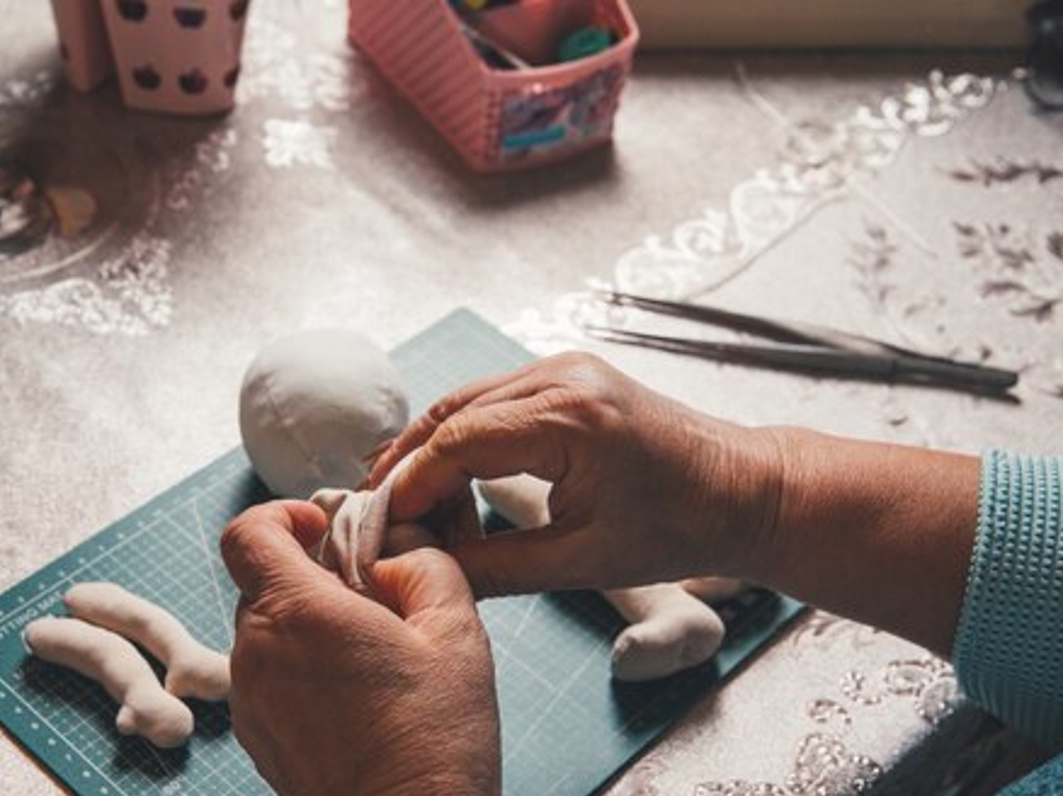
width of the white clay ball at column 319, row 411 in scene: 5.9 cm
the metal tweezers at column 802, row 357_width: 1.7 cm
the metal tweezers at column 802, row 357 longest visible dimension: 16.4 cm
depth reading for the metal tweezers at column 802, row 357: 82.5 cm
